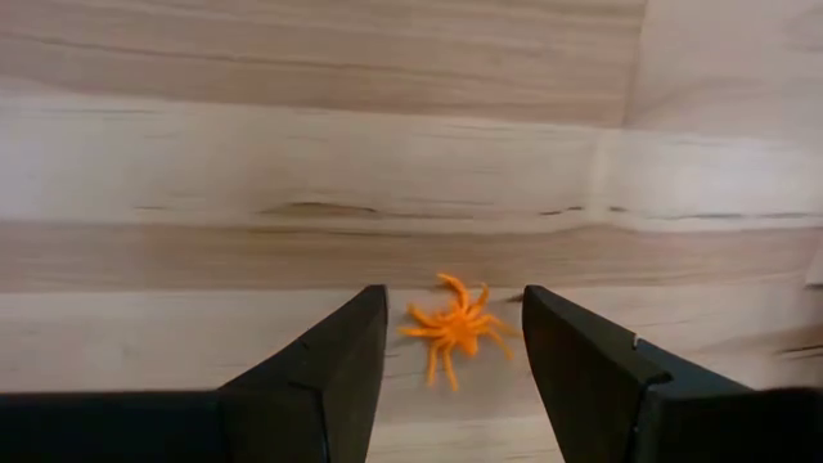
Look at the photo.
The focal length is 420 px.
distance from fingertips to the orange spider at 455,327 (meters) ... 0.007
